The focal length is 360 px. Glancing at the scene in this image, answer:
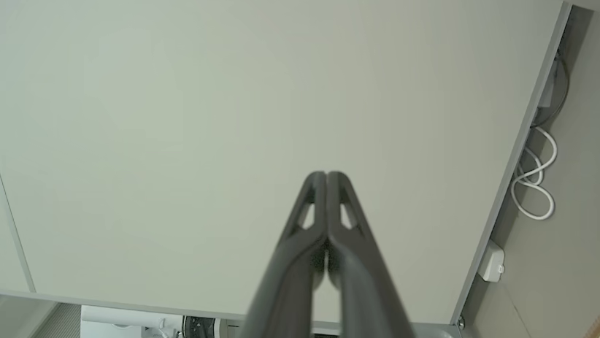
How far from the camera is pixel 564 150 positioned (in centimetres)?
69.4

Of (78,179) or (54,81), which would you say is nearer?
(54,81)

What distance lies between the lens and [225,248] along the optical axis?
0.930m

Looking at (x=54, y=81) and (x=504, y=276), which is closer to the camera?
(x=54, y=81)

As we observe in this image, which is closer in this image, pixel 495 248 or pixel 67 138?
pixel 67 138

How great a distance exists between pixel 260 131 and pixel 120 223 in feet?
1.434

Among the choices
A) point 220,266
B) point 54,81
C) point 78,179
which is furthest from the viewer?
point 220,266

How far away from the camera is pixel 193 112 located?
2.517 feet

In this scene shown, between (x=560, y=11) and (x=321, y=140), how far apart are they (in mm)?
524

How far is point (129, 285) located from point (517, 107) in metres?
1.062

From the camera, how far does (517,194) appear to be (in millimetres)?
857

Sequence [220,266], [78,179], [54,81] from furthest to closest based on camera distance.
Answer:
[220,266] → [78,179] → [54,81]

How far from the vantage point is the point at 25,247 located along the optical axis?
0.968 m

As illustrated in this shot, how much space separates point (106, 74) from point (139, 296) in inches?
24.24

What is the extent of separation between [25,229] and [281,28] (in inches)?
32.19

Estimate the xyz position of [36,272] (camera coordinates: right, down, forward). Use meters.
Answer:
(-0.712, 0.280, 1.009)

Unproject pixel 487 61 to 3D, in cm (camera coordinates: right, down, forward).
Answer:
(36.8, -21.2, 67.5)

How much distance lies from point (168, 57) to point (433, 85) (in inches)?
20.73

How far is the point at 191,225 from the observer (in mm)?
903

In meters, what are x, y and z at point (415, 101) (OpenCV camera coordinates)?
(0.237, -0.140, 0.721)

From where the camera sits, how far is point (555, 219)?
710 millimetres

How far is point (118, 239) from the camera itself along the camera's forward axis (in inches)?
36.87

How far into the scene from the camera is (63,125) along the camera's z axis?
79.9 cm
